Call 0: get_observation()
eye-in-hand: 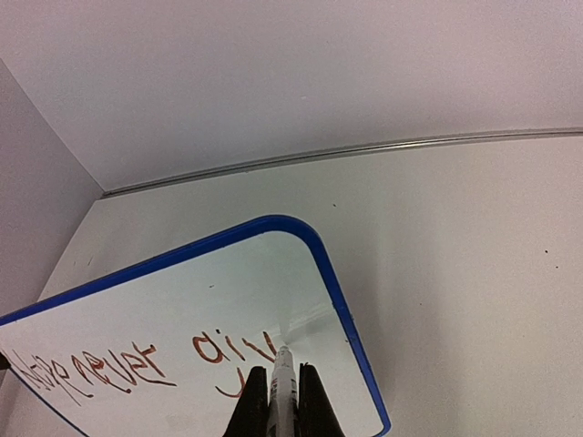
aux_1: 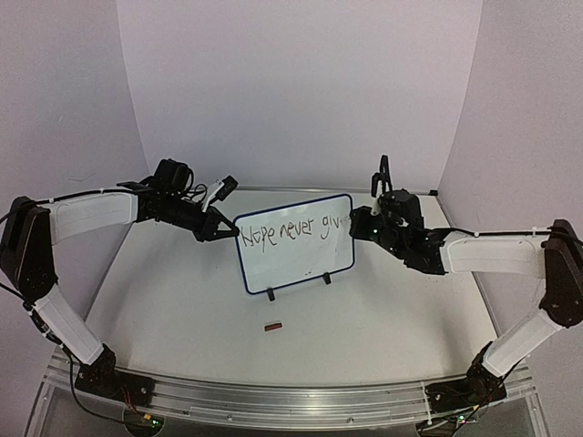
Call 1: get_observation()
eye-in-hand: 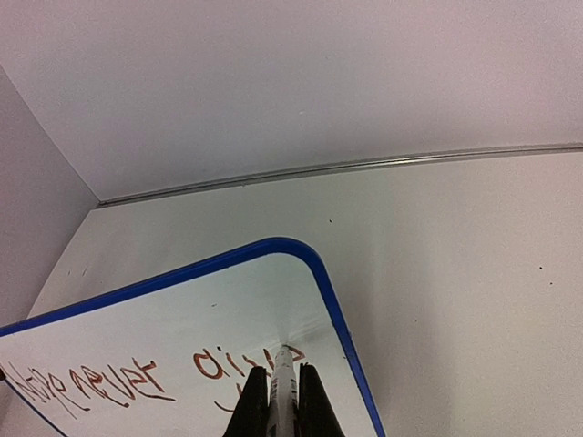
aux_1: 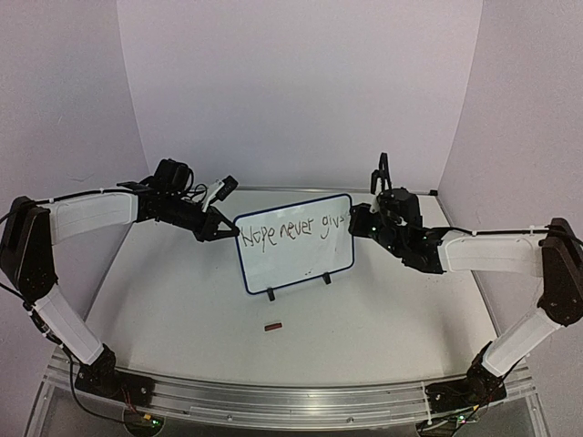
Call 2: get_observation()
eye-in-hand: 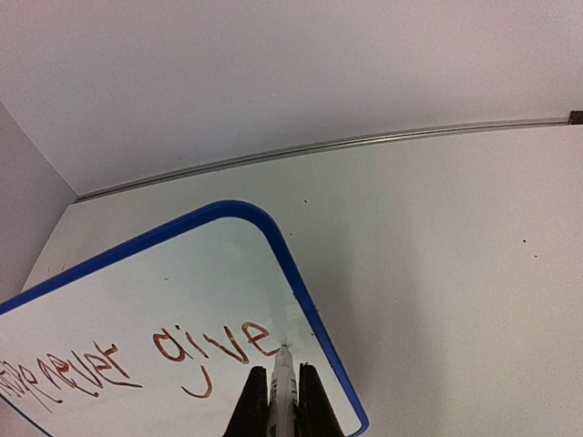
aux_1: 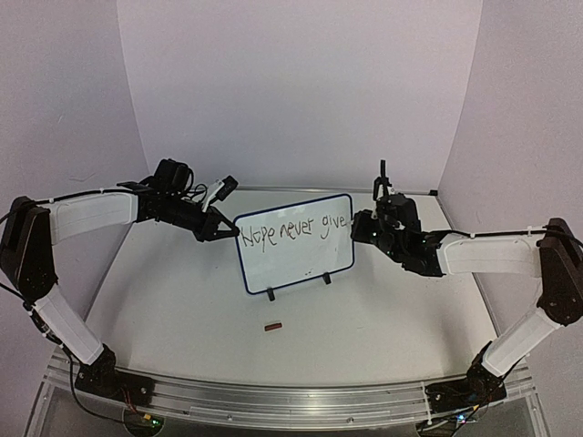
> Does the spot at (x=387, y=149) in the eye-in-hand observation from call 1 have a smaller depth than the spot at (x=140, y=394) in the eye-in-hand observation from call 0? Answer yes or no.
no
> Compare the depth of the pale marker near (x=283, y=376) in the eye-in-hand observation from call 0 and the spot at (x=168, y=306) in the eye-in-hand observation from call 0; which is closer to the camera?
the pale marker near (x=283, y=376) in the eye-in-hand observation from call 0
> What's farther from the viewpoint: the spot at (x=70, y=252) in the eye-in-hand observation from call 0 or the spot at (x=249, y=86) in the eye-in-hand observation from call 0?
the spot at (x=70, y=252) in the eye-in-hand observation from call 0
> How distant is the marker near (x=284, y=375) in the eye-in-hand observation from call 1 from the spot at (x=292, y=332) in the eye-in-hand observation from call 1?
~2.3 inches
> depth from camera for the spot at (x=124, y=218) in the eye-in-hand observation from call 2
~21.5 inches
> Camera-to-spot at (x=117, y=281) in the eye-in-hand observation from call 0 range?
~5.4 inches
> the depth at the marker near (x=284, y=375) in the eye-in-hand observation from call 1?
~3.4 inches
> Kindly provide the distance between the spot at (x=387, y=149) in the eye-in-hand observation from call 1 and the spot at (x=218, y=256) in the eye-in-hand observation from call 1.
~16.9 inches
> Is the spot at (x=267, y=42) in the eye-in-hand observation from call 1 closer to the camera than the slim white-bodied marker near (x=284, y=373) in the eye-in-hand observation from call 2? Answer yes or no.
no
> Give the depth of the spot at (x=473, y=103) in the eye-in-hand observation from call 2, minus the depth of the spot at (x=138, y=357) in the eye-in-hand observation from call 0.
9.7 inches
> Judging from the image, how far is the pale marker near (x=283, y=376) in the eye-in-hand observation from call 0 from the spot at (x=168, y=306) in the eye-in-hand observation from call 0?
~3.2 inches
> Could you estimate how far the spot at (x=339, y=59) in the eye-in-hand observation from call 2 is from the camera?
~15.8 inches
